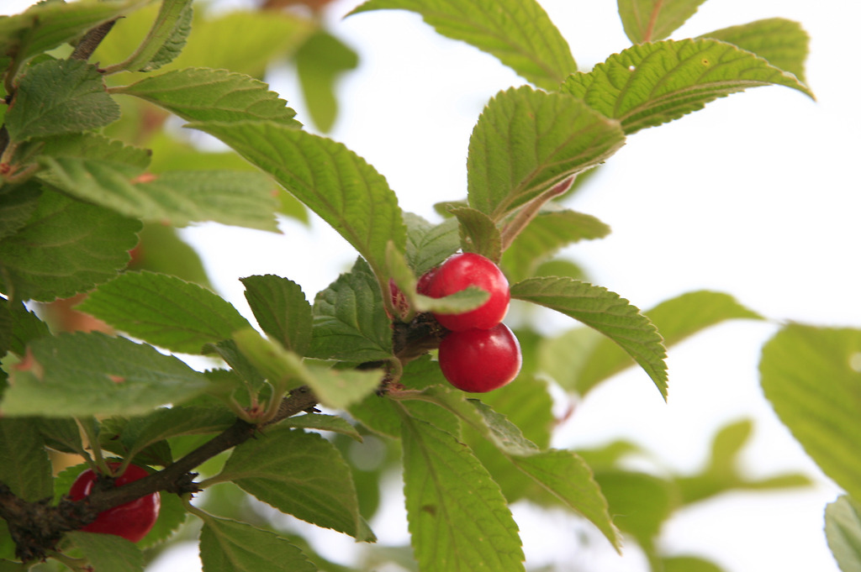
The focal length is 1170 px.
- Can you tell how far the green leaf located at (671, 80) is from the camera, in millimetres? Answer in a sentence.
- The camera is separated from the green leaf located at (671, 80) by 171 millimetres.
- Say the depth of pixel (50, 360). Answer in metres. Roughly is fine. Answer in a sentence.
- Seen from the camera, pixel (50, 360) lies at a depth of 0.15 metres.
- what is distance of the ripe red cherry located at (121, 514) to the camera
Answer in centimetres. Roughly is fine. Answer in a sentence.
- From the lens, the ripe red cherry located at (121, 514) is about 18 centimetres away.
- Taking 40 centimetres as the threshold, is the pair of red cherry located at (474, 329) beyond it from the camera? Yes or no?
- no
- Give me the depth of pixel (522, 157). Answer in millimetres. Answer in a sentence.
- Relative to the camera, pixel (522, 157) sits at a depth of 170 millimetres.
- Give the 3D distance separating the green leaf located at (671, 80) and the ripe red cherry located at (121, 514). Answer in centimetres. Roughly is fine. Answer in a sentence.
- The distance from the green leaf located at (671, 80) to the ripe red cherry located at (121, 514) is 11 centimetres.
